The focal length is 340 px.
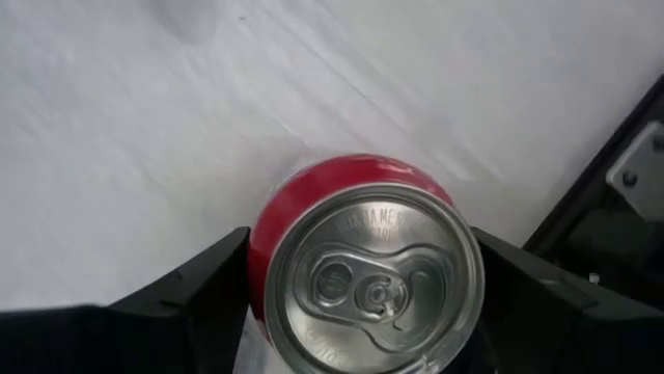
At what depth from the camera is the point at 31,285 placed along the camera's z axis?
0.189 meters

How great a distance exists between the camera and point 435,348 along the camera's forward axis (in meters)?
0.087

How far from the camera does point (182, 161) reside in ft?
0.640

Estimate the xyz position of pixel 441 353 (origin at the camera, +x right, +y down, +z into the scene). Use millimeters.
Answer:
(29, 44, 87)

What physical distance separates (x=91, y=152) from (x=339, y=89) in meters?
0.148

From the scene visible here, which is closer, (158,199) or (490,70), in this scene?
(158,199)

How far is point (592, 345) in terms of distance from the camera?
57mm

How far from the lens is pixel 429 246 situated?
0.281ft

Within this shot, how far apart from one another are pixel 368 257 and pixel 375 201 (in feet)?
0.047

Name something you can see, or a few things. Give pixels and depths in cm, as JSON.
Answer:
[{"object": "red can", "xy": [369, 275], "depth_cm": 8.5}]

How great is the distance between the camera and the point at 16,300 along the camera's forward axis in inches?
7.42

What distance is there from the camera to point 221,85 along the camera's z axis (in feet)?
0.639

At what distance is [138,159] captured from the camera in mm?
192

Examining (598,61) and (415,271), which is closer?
(415,271)

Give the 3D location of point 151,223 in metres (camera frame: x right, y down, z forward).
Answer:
(-0.106, 0.022, 0.195)

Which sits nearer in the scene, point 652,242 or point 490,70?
point 652,242

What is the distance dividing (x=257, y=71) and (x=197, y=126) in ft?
0.157

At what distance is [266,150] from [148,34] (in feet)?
0.299
